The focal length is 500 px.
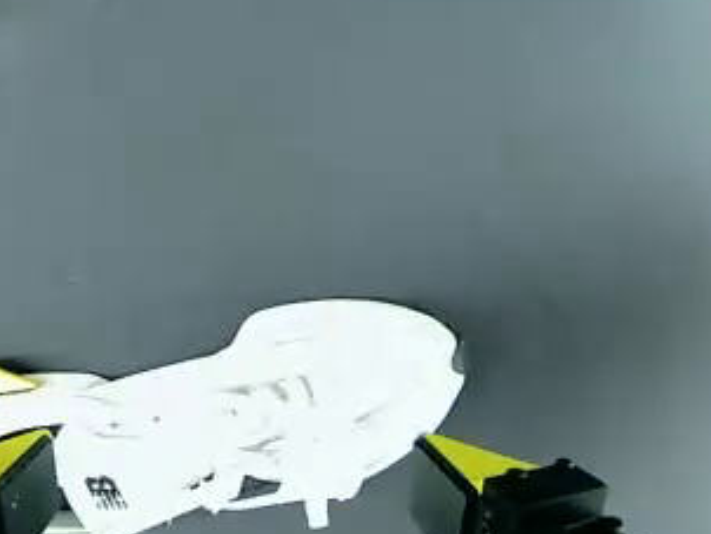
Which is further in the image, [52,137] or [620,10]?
[620,10]

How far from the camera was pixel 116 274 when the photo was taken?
10.57 inches

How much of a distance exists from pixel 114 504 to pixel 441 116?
0.295m

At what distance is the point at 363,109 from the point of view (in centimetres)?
30.8

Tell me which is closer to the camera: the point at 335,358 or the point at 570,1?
the point at 335,358

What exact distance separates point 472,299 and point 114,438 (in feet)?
0.755

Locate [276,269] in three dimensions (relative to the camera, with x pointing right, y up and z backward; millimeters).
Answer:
(-47, -1, -291)

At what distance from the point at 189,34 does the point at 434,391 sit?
26.3cm

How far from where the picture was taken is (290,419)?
0.202 metres

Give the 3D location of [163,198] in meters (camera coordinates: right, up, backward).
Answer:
(-0.113, 0.041, -0.277)

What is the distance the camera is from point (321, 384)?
21.5 centimetres

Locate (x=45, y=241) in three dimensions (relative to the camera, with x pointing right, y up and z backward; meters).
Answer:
(-0.187, 0.016, -0.259)

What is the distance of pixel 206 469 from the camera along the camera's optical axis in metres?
0.184

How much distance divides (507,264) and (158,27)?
0.280 m

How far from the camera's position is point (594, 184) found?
13.71 inches

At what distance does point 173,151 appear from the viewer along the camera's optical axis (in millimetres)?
279

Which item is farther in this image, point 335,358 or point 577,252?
point 577,252

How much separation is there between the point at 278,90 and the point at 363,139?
62 mm

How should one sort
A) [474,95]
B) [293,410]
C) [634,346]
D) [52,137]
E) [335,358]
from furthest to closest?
1. [634,346]
2. [474,95]
3. [52,137]
4. [335,358]
5. [293,410]

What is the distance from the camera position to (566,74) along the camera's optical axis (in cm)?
34.9

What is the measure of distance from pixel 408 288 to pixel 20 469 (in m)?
0.254

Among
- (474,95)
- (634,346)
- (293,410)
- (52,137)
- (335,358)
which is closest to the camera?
(293,410)

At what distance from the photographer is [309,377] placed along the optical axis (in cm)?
21.4
